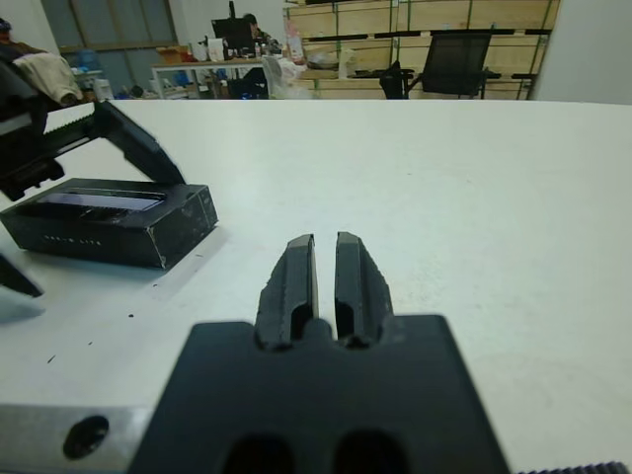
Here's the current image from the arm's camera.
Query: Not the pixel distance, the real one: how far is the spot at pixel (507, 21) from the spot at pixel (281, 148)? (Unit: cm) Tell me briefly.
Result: I get 256.1 centimeters.
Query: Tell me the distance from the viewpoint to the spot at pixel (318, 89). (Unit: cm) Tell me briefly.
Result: Looks like 243.4 centimeters.
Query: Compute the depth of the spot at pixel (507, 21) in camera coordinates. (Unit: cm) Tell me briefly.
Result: The spot at pixel (507, 21) sits about 197.6 centimeters away.
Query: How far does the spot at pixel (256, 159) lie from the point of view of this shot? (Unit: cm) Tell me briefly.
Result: 31.0 centimeters or so.
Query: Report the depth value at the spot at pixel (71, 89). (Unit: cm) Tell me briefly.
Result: I'd estimate 157.7 centimeters.
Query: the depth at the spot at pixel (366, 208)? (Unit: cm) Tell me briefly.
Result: It's 20.9 centimeters away.
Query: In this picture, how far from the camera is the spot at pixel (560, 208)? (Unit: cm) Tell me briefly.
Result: The depth is 20.0 centimeters.
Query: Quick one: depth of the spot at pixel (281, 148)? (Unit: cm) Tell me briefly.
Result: Looks like 34.0 centimeters.
